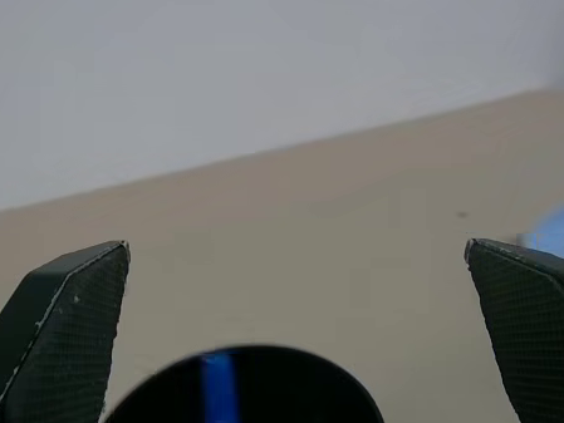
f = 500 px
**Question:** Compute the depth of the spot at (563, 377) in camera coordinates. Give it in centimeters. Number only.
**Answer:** 7.4

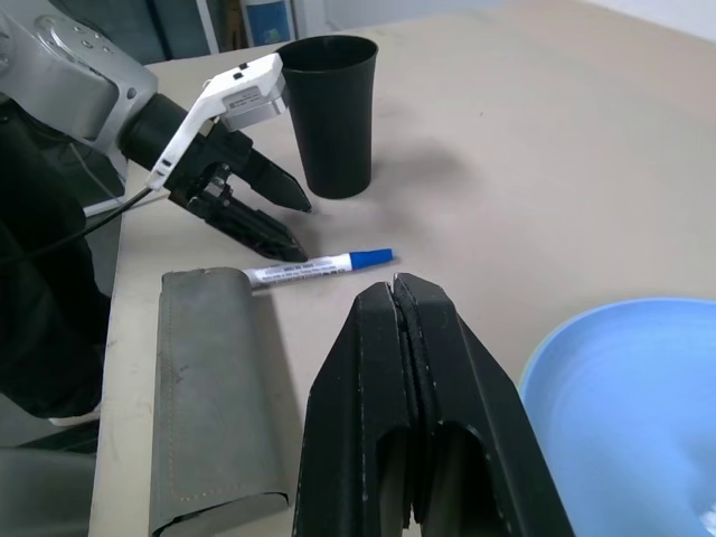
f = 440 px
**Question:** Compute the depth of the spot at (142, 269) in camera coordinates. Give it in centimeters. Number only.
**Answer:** 32.9

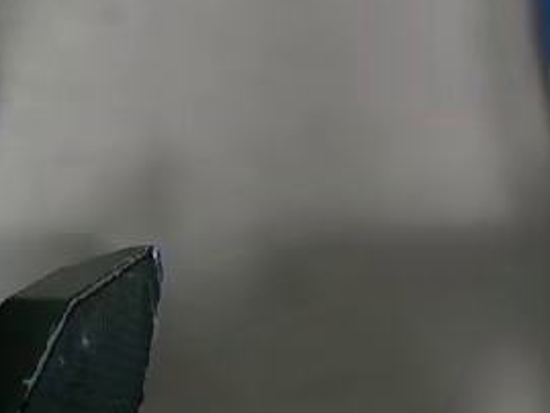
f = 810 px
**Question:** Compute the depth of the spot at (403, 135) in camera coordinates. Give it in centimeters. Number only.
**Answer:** 11.8

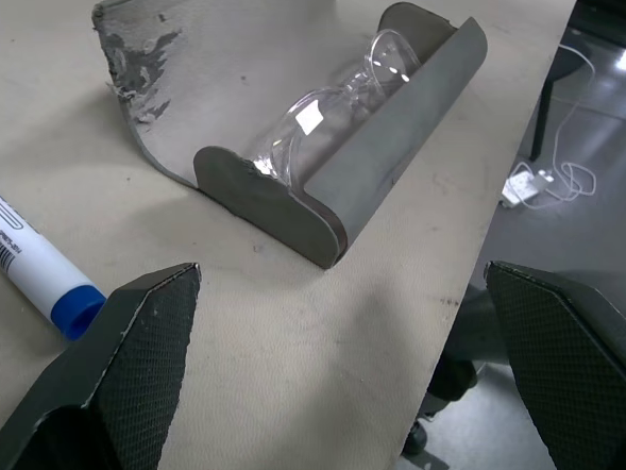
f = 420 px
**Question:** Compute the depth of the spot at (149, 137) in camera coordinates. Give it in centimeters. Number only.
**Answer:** 13.7

